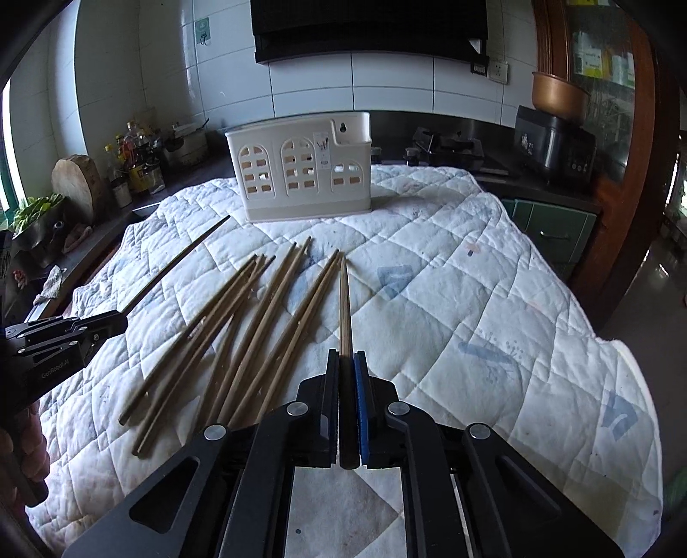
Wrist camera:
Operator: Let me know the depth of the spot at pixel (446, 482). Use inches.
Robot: About 1.7 inches.
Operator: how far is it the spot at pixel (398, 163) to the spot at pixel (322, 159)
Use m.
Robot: 0.415 metres or so.
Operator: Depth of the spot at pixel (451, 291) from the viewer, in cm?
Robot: 24.6 centimetres from the camera.
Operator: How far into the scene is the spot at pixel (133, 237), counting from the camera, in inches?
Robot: The camera is 15.5 inches from the spot at pixel (133, 237).
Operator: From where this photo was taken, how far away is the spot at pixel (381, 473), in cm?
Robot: 13.3 centimetres.
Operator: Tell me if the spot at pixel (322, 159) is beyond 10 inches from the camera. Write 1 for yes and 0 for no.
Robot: 1
